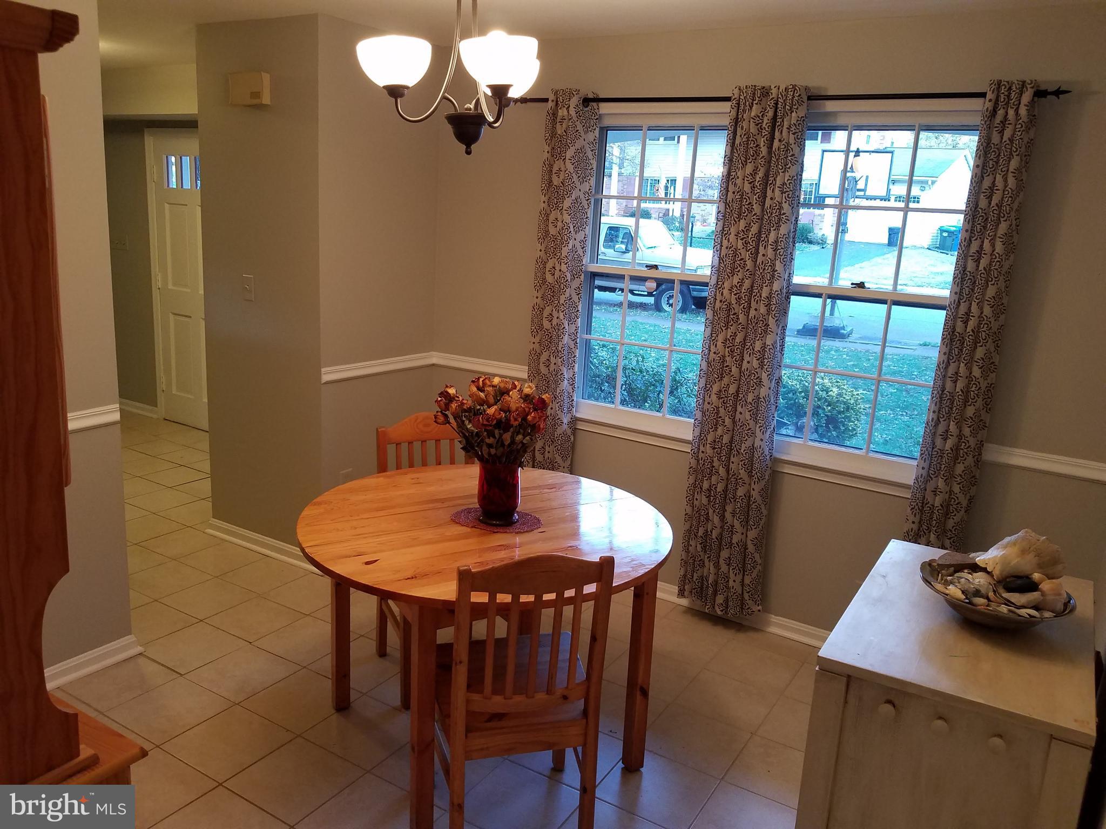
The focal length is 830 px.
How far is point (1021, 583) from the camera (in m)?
1.72
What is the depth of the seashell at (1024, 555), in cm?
196.5
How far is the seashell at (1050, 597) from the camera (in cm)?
171.8
